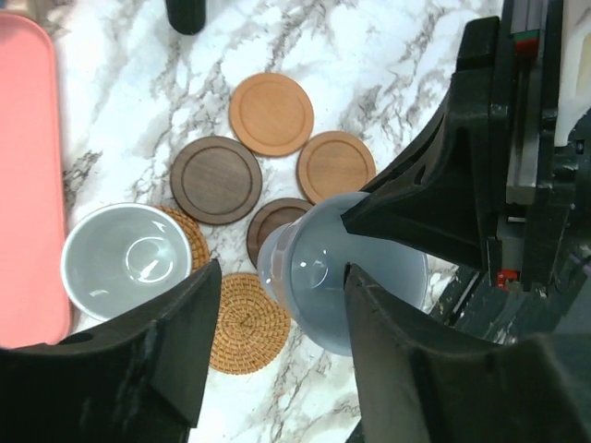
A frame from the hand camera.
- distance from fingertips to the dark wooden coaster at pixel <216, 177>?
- 234 millimeters
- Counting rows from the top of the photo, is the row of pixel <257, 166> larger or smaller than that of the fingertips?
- smaller
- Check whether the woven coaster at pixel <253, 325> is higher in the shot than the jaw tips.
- no
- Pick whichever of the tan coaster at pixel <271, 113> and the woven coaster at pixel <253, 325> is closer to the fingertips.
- the woven coaster
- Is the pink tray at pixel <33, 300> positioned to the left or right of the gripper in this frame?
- left
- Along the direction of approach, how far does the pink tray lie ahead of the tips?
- 72 millimeters
